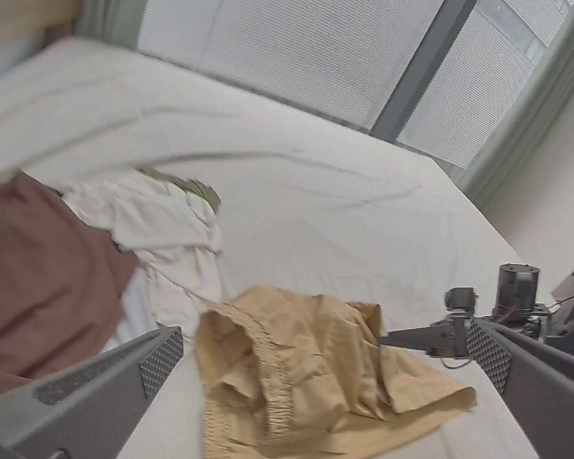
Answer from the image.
For the point at x=319, y=415 and the point at x=180, y=139, which is farther from the camera? Return JSON.
=> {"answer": "point at x=180, y=139"}
How much distance separates the camera from the point at x=388, y=196 (inches)? No need to be exact. Return JSON.
=> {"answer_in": 39}
Which is farther from the spot the photo was taken from, the point at x=106, y=290 or the point at x=144, y=107? Return JSON.
=> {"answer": "point at x=144, y=107"}
I'd like the distance from the camera to the point at x=511, y=13. Give it in inches. No need to be exact. Return JSON.
=> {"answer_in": 45}
So how far away from us is the point at x=513, y=72 in this picture (inches)? No need to be exact. Return JSON.
=> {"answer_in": 55}
need distance the point at x=388, y=196 to the point at x=144, y=107
Give it in inches. No need to be exact. Return JSON.
=> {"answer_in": 32}
How long would a straight line from the point at x=180, y=139 to the point at x=511, y=13 be (inches)? No need to be exact. Return JSON.
=> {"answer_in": 73}
